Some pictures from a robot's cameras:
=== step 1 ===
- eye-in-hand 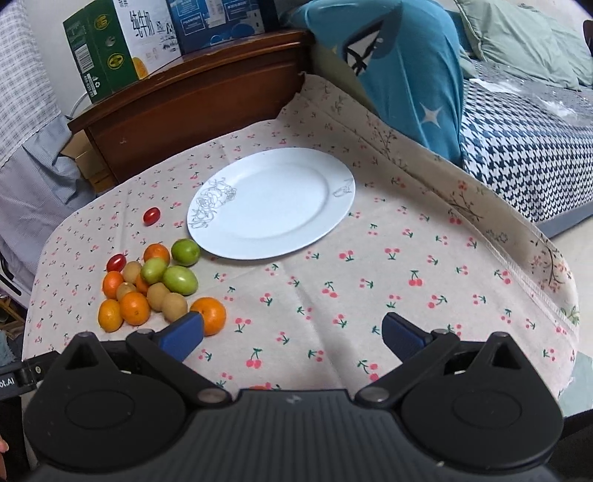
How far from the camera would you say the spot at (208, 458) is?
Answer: 37 millimeters.
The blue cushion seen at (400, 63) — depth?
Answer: 203 millimeters.
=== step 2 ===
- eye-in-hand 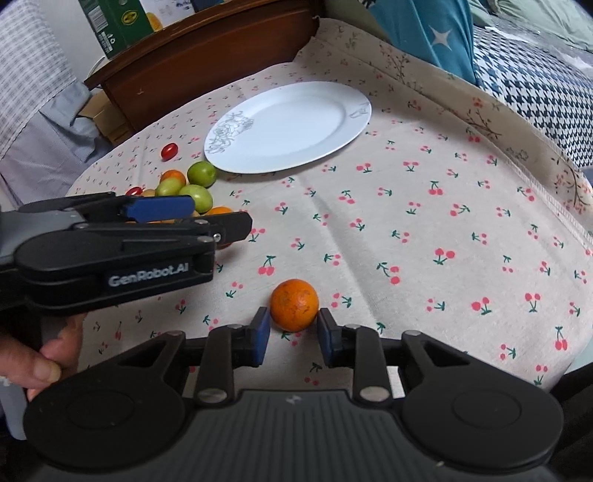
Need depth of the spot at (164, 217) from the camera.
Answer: 182 millimeters.
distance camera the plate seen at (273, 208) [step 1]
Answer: 321 millimeters.
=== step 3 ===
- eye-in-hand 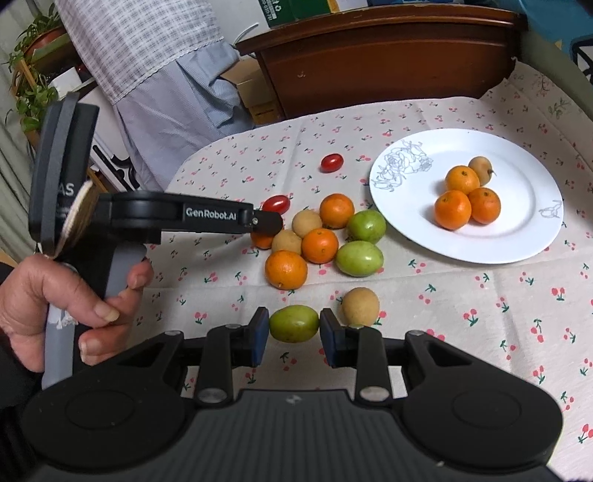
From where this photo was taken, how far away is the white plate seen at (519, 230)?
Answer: 175 millimeters.
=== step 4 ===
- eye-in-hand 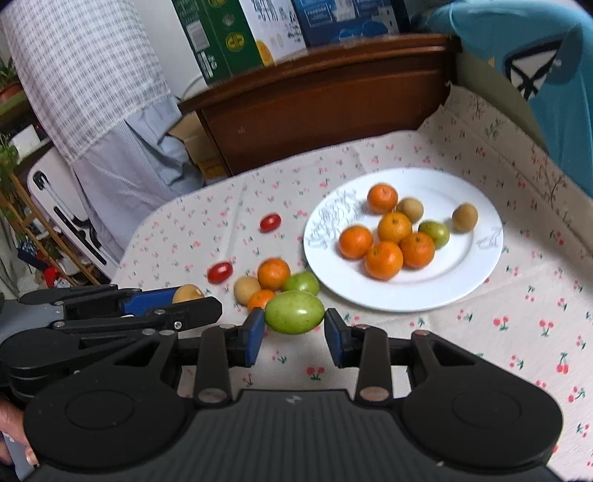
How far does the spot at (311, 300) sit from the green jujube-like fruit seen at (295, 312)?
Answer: 12 millimeters.
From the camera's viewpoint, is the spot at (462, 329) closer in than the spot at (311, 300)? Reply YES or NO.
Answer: NO.
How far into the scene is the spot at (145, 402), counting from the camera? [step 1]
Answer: 48 millimeters.
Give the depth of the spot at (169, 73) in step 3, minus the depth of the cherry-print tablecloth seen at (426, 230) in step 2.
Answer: 332 millimeters.
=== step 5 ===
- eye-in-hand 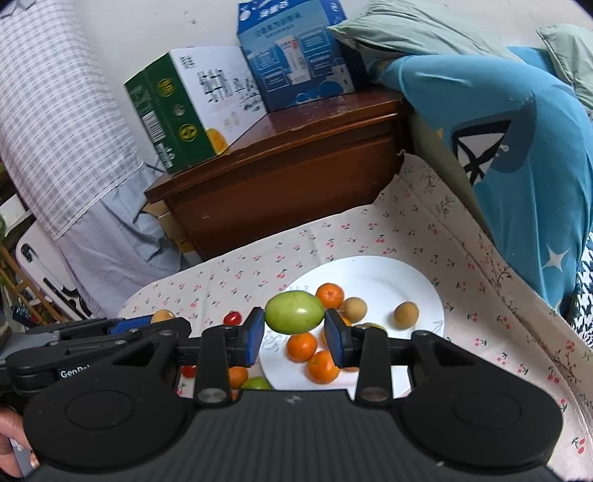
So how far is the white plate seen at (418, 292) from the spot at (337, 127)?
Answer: 261 millimeters.
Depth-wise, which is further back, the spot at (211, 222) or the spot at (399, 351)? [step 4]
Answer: The spot at (211, 222).
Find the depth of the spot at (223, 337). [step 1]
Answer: 227 millimeters.
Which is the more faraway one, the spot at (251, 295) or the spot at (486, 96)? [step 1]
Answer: The spot at (486, 96).
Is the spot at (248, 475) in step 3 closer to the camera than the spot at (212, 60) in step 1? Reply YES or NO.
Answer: YES.
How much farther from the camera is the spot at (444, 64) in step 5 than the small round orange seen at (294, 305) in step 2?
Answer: 62 millimeters.
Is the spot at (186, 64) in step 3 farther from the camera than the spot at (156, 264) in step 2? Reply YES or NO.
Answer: YES.
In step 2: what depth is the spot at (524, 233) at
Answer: 160 millimeters.
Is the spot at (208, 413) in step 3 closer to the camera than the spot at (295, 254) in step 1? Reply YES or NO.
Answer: YES.
